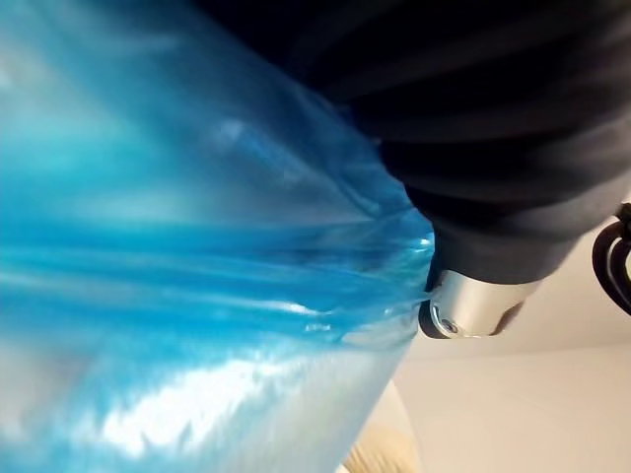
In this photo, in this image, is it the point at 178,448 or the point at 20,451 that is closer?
the point at 20,451

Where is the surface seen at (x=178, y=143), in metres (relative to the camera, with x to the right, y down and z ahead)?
(-0.071, -0.051, 0.149)

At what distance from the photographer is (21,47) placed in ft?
0.381

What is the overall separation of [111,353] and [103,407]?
23 mm

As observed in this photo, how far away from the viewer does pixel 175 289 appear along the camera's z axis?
16.3 cm

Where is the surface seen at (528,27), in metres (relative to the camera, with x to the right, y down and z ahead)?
(0.071, -0.075, 0.101)

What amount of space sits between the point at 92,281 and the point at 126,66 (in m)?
0.099

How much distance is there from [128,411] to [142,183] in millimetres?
108

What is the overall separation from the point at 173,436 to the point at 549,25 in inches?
11.05

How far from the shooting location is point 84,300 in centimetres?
13.9

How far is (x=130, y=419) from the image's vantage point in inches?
5.51

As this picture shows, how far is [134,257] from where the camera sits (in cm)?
15.0

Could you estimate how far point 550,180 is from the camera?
0.439ft

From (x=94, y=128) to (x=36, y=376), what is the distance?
0.354ft

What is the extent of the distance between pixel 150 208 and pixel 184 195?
17 mm

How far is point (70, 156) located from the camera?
128 millimetres

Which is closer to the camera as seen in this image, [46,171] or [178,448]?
[46,171]

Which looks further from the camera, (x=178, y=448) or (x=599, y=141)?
(x=178, y=448)

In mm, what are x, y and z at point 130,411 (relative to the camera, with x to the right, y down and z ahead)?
(-90, 78, 140)

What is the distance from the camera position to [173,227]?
6.13 inches

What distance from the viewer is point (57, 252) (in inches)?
5.25
